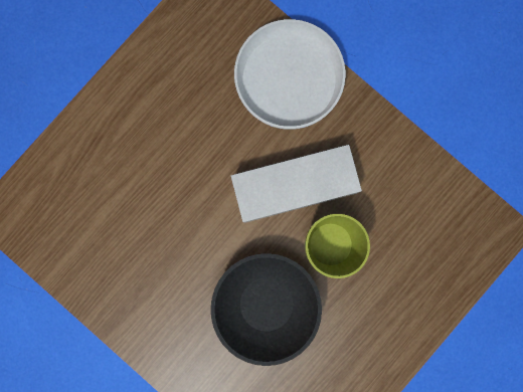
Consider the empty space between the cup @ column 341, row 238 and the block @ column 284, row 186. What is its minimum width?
1.2 cm
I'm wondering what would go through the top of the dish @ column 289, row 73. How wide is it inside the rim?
8.3 cm
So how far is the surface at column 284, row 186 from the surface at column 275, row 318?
10.5 cm
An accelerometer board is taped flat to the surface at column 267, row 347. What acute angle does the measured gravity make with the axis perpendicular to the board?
55°
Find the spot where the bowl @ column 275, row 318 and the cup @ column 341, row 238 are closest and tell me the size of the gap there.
0.6 cm
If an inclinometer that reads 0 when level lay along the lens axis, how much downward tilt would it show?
86°
